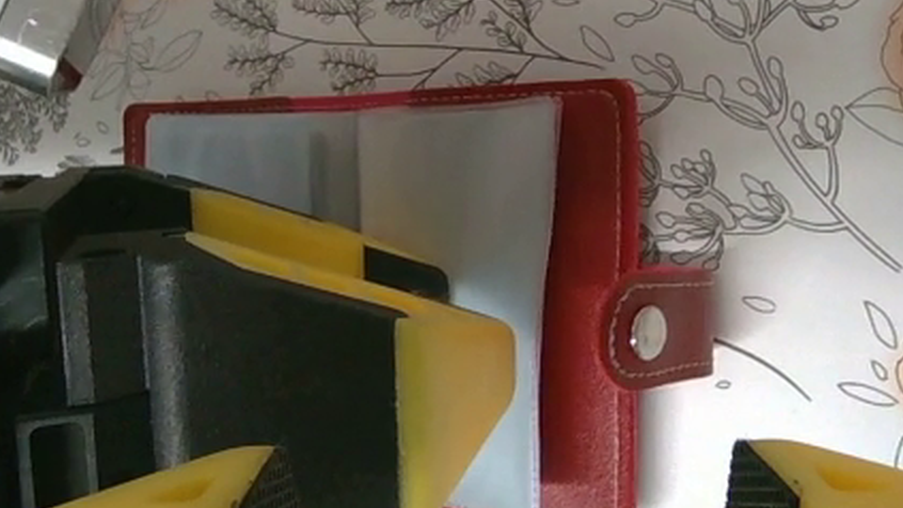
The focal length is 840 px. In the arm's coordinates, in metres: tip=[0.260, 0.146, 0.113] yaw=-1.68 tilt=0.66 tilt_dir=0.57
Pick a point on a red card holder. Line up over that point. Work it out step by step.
Red card holder: at (628, 325)
Spot straight below the gripper: (693, 359)
Gap right in the picture: about -0.008 m
Gap up in the picture: about 0.008 m
Picture right, in the arm's axes = (cos(yaw), sin(yaw)) = (cos(-1.68), sin(-1.68)) = (-0.109, -0.994)
Picture up, in the arm's axes = (-sin(yaw), cos(yaw)) = (0.994, -0.109)
Move = gap right * picture right + gap up * picture up = -0.008 * (-0.109, -0.994) + 0.008 * (0.994, -0.109) = (0.009, 0.007) m
Target = tip + move = (0.260, 0.146) + (0.009, 0.007) = (0.269, 0.153) m
Length of the move = sqrt(0.009^2 + 0.007^2) = 0.011 m
Lined up already (within 0.02 m)? 0.011 < 0.02, so yes
